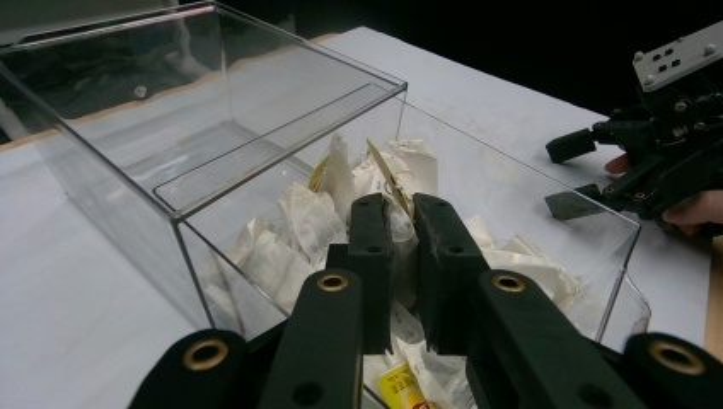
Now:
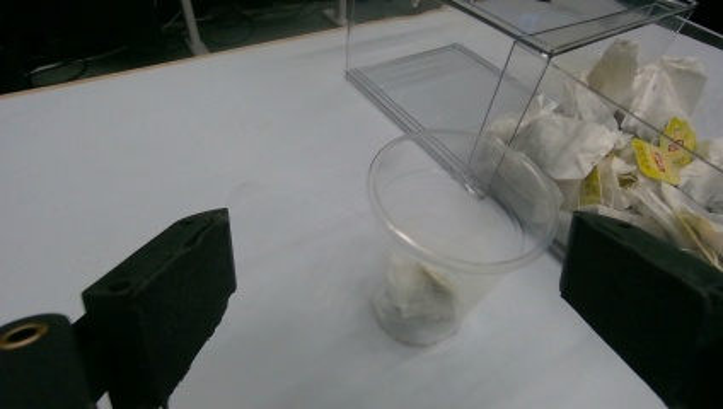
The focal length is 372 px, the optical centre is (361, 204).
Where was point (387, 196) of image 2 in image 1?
out of view
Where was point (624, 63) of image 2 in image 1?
[341, 163]
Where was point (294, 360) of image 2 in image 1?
out of view
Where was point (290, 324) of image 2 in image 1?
out of view
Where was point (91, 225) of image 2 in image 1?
out of view
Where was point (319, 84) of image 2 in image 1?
[27, 215]
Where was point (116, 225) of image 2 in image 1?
out of view
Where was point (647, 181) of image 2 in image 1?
hidden
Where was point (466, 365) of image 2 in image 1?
out of view
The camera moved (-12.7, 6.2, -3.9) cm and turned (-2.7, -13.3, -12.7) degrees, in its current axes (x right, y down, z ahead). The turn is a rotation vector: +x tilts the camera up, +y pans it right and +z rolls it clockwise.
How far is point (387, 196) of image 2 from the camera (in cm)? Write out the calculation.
In image 1: out of view, so can't triangulate
Depth by eye: about 15.9 cm
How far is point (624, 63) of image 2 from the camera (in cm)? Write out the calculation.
In image 1: (341, 163)
Lens distortion: small
Without the rotation = (341, 163) rotated by (2.7, 13.3, 12.7) degrees = (439, 151)
Disparity in x = 439 - 624 = -185 px
Pixels from centre = 439 - 361 = 78 px
Depth = (focal length * move right - pixels from centre * move ahead) / disparity = (372 * (-12.7) - 78 * (-3.9)) / (-185) = (-4724.4 - (-304.2)) / (-185) = -4420.2 / (-185) = 23.9 cm
